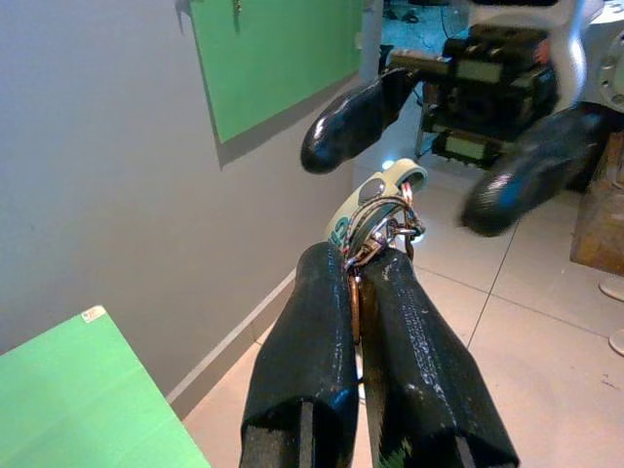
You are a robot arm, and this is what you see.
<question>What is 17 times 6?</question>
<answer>102</answer>
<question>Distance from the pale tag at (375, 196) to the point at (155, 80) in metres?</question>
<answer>0.620</answer>
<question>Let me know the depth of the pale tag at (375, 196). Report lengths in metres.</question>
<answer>0.105</answer>
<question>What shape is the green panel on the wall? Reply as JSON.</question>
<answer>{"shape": "rectangular"}</answer>
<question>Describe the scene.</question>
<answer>Two black gripper fingers hold a bunch of metal rings with a cream-coloured fob attached. Another pair of black fingers, part of a second robot arm, is nearby. Green panels, a grey wall and a pale tiled floor are also in view.</answer>
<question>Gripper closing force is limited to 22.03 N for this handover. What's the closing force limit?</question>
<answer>22.03 N</answer>
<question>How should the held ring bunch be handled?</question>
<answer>Keep a firm grip on it and move slowly so the loose rings don't swing or snag.</answer>
